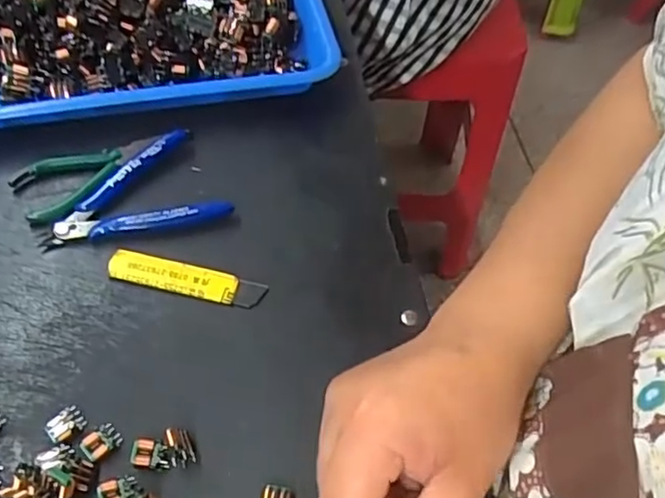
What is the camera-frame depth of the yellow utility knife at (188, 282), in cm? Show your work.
Opposite edges: (108, 261), (263, 298)
Physical span parallel to the image plane ~ 9.8 cm
Span in the image = sqrt((263 - 108)**2 + (298 - 261)**2) = 159 px
Focal length ~ 620 px
Depth = focal length * physical span / span in the image = 620 * 9.8 / 159 = 38.2 cm
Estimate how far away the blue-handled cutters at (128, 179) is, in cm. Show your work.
Opposite edges: (42, 246), (232, 205)
Physical span parallel to the image plane ~ 12.9 cm
Span in the image = sqrt((232 - 42)**2 + (246 - 205)**2) = 194 px
Depth = focal length * physical span / span in the image = 620 * 12.9 / 194 = 41.2 cm
